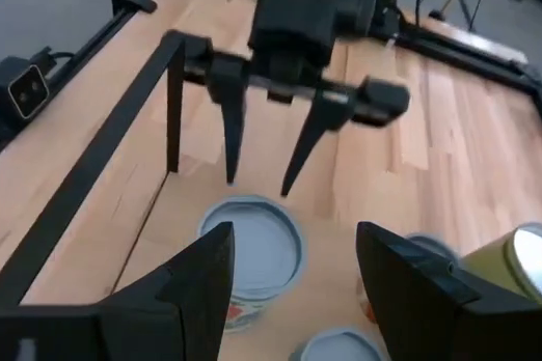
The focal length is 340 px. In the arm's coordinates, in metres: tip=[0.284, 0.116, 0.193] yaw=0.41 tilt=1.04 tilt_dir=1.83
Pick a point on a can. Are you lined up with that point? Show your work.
Can: at (533, 261)
Going straight down, the gripper lands at: (217, 353)
Offset right in the picture: about 0.186 m
Offset up in the picture: about 0.038 m
Picture right, in the arm's axes = (cos(yaw), sin(yaw)) = (cos(0.41), sin(0.41)) = (0.917, 0.399)
Picture up, in the arm's axes = (-sin(yaw), cos(yaw)) = (-0.399, 0.917)
Move = offset right * picture right + offset up * picture up = 0.186 * (0.917, 0.399) + 0.038 * (-0.399, 0.917) = (0.155, 0.109) m
Target = tip + move = (0.284, 0.116) + (0.155, 0.109) = (0.439, 0.225) m
Distance to move = sqrt(0.155^2 + 0.109^2) = 0.189 m
Lined up (within 0.02 m)? 0.189 >= 0.02, so no
